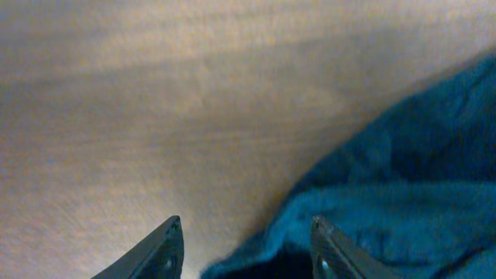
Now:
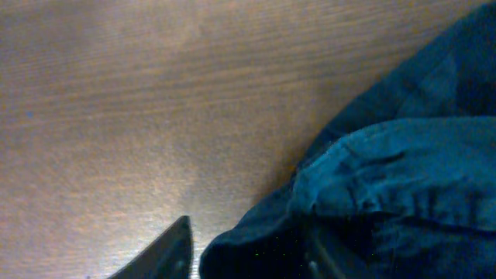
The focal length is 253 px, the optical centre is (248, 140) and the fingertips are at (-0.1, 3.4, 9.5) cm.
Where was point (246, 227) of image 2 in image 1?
[234, 259]
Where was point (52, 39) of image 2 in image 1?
[78, 101]
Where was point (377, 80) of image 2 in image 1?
[337, 147]
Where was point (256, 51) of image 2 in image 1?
[245, 120]
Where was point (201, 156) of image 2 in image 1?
[196, 203]
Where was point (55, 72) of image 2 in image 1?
[78, 127]
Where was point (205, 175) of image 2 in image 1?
[199, 220]
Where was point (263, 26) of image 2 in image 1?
[251, 102]
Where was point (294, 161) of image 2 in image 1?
[273, 210]
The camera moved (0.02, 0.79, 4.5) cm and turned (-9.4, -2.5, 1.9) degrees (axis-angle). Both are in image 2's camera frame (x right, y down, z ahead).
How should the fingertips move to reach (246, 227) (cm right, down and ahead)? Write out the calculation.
Match in image 1: (234, 259)
Lens distortion: small
With the camera's turn undone = (234, 259) rotated by (9.4, 2.5, -1.9) degrees = (249, 212)
Shift in y = 212 - 227 = -15 px
Pixels from centre = 212 - 140 = 72 px
Depth = (focal length * move down - pixels from centre * move ahead) / shift = (253 * 0.79 - 72 * 4.5) / (-15) = (199.87 - 324) / (-15) = -124.13 / (-15) = 8.3 cm
Right of the camera = (x - centre x) * depth / focal length = (246 - 248) * 8.3 / 253 = -0.1 cm
Down from the camera = (y - centre y) * depth / focal length = (227 - 140) * 8.3 / 253 = 2.9 cm
From the fingertips = (right, down, depth) - fingertips = (-0.1, 2.9, 8.3) - (-0.1, 3.4, 9.5) = (0.0, -0.5, -1.2) cm
Between the fingers? yes
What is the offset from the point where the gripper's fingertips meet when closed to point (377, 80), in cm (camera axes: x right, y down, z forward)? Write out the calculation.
Match in image 1: (337, 147)
Lens distortion: small
With the camera's turn undone = (337, 147) rotated by (9.4, 2.5, -1.9) degrees = (350, 102)
Shift in x = 350 - 377 = -27 px
Pixels from centre = 350 - 248 = 102 px
Depth = (focal length * move right - pixels from centre * move ahead) / shift = (253 * 0.02 - 102 * 4.5) / (-27) = (5.06 - 459) / (-27) = -453.94 / (-27) = 16.8 cm
Right of the camera = (x - centre x) * depth / focal length = (377 - 248) * 16.8 / 253 = 8.6 cm
Down from the camera = (y - centre y) * depth / focal length = (80 - 140) * 16.8 / 253 = -4.0 cm
From the fingertips = (right, down, depth) - fingertips = (8.6, -4.0, 16.8) - (-0.1, 3.4, 9.5) = (8.7, -7.4, 7.3) cm
Between the fingers? no
